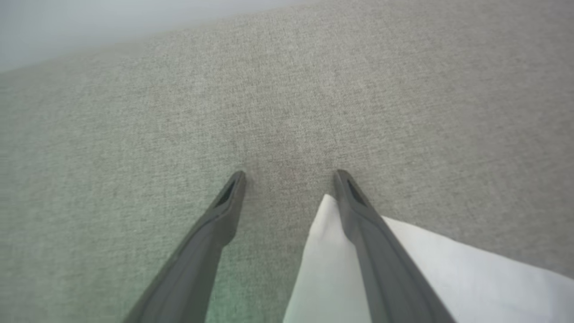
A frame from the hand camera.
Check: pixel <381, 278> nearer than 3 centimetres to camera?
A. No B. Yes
A. No

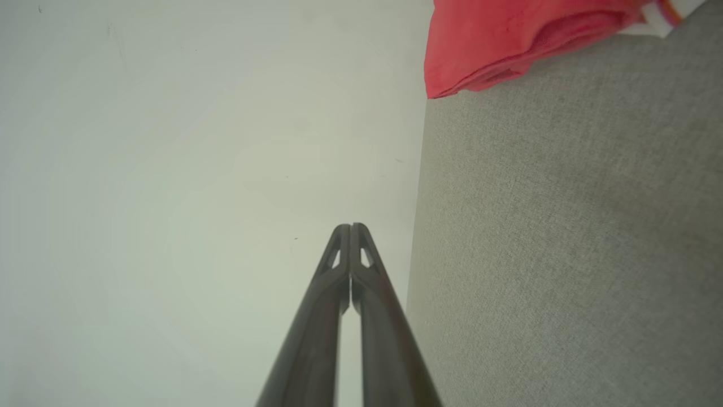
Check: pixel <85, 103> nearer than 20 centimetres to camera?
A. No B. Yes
A. No

